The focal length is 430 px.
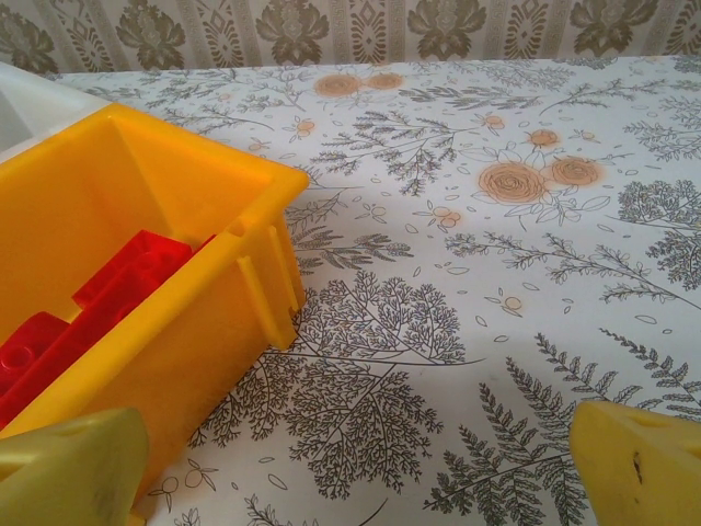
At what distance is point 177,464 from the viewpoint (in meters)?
0.168

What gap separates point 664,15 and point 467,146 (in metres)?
0.242

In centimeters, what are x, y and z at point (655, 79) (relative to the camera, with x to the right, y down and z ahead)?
(23.9, -14.5, 33.5)

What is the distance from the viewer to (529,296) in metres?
0.208

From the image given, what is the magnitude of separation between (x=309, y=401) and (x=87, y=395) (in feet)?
0.301

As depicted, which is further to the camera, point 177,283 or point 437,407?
point 437,407

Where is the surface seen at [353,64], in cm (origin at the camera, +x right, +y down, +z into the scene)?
(0.0, -19.4, 41.7)

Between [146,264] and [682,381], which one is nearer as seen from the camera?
[682,381]

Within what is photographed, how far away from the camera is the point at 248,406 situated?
0.182 metres

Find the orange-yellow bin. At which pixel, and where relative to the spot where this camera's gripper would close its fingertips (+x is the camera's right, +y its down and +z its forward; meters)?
(133,275), offset (-0.085, -0.031, 0.069)

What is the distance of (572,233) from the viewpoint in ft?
0.765

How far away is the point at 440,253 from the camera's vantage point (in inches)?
9.08

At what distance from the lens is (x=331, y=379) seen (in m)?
0.188

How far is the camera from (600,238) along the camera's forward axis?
23.0 centimetres

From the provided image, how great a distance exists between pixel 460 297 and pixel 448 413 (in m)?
0.060

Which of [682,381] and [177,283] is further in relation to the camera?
[682,381]

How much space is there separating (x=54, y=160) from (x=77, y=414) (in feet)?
0.419

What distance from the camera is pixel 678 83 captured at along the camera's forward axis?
1.074ft
